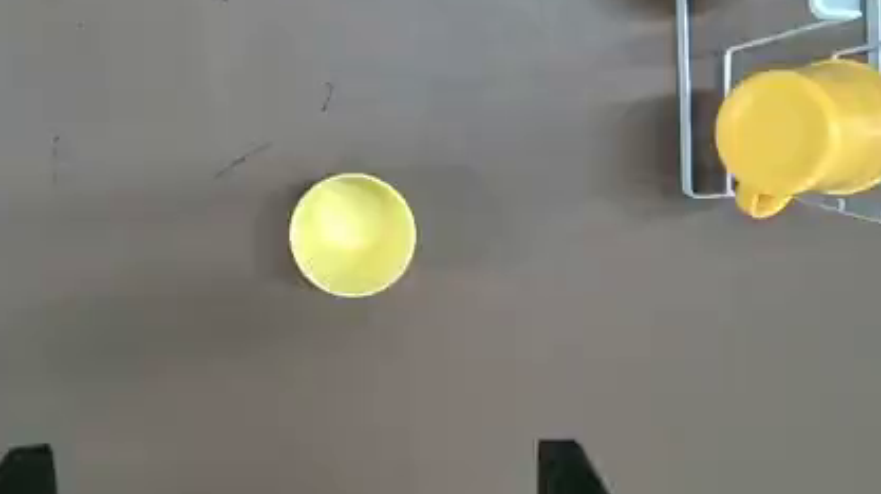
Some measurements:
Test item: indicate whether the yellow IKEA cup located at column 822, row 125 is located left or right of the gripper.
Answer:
It's right for the yellow IKEA cup located at column 822, row 125.
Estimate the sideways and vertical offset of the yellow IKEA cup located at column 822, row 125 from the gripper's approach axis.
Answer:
The alignment correction needed for the yellow IKEA cup located at column 822, row 125 in the gripper's frame is 24.3 centimeters to the right and 4.3 centimeters up.
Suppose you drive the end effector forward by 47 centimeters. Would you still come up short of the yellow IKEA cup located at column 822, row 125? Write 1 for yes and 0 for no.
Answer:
0
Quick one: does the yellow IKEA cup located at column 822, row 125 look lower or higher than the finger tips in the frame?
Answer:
The yellow IKEA cup located at column 822, row 125 is higher in the frame.
